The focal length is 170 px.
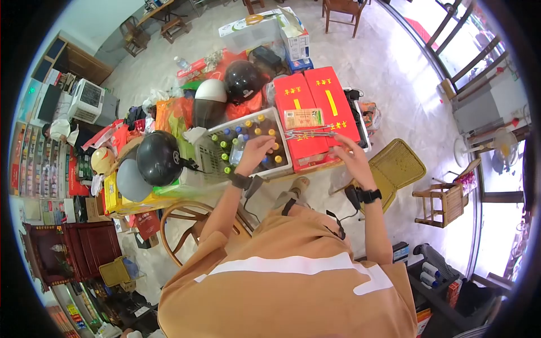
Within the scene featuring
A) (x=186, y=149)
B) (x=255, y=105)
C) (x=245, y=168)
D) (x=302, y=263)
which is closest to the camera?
(x=302, y=263)

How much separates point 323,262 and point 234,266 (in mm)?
156

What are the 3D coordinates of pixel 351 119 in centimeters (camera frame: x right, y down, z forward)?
(27.6, -18.7, 54.9)

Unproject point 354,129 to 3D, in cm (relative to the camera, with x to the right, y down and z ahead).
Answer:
(28.4, -15.0, 54.8)

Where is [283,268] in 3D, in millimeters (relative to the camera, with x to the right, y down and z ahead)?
(16, 152, 241)

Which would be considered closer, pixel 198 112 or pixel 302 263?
pixel 302 263

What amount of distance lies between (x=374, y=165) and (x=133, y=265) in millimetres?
3189

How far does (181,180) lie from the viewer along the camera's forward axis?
0.703 meters

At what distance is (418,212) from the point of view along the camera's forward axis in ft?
4.156

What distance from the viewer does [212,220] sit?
43.0 centimetres

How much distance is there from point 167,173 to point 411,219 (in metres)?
2.035

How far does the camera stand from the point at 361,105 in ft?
4.324

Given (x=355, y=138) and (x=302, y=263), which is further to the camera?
(x=355, y=138)

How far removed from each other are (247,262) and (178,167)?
59.2 centimetres

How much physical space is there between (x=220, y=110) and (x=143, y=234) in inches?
58.51

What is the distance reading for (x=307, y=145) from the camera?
0.572m

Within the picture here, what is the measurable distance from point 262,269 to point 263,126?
0.784m

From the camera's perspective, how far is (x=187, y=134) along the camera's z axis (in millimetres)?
834

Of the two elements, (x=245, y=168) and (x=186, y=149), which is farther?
(x=186, y=149)

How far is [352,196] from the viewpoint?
43.2cm

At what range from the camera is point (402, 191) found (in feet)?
4.393

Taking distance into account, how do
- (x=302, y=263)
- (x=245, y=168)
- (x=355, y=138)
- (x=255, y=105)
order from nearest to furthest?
(x=302, y=263), (x=245, y=168), (x=355, y=138), (x=255, y=105)

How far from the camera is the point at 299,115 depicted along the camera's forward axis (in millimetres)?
567
